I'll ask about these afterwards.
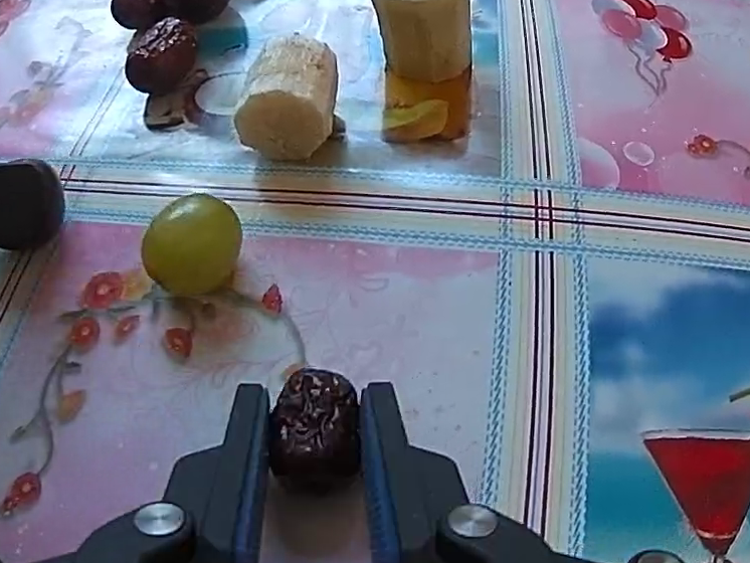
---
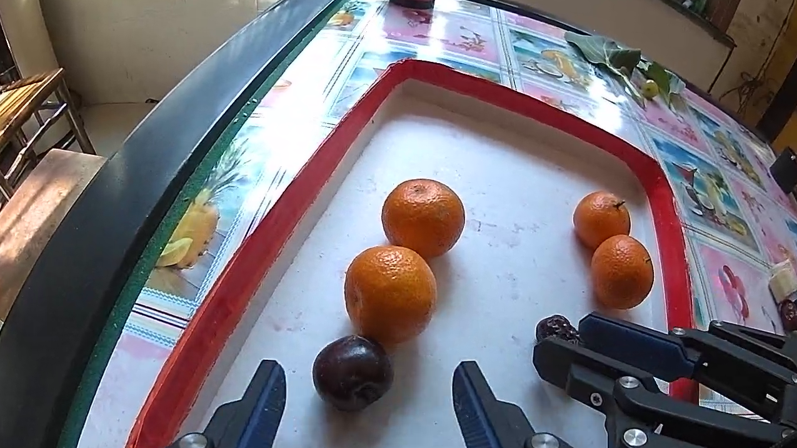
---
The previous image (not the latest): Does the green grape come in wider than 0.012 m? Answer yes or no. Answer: Yes
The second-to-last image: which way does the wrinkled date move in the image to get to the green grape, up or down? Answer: Up
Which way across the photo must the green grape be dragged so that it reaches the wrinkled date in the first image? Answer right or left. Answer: Right
